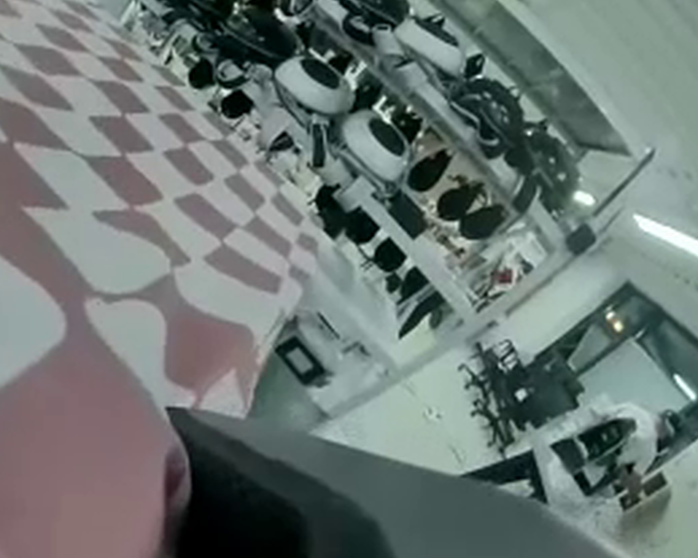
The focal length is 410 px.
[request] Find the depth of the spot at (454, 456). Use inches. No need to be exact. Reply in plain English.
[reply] In this image, the depth of the spot at (454, 456) is roughly 147 inches.
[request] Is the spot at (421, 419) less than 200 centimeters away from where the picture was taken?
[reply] No
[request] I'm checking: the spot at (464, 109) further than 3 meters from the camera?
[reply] No
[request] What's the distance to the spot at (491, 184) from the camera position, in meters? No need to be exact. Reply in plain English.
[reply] The spot at (491, 184) appears at a camera distance of 2.05 meters.
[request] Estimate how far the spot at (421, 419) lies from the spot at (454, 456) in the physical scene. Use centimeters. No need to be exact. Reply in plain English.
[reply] The spot at (421, 419) lies at a distance from the spot at (454, 456) of about 49 centimeters.
